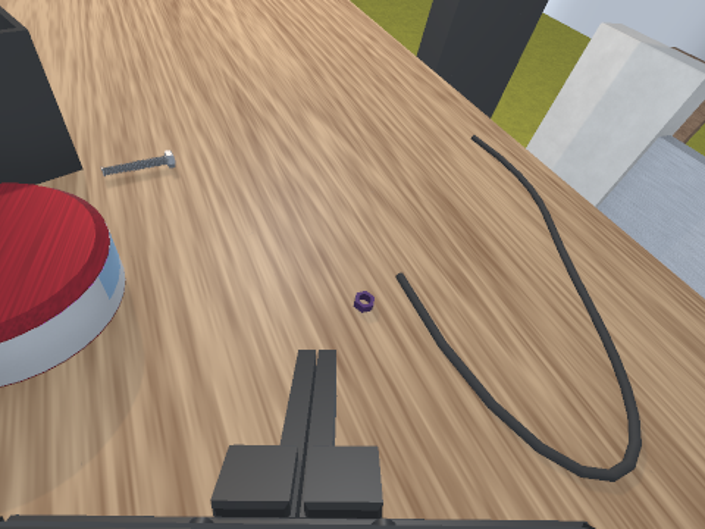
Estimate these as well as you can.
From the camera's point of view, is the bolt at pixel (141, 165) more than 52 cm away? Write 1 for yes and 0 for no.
0

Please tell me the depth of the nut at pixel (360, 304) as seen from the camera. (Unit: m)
0.194 m

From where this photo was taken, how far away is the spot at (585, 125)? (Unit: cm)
152.4 cm

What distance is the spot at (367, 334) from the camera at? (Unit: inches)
7.5 in

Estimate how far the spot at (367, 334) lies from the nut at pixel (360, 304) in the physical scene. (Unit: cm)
1.5 cm

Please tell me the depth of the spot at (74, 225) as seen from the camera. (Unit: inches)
6.1 in

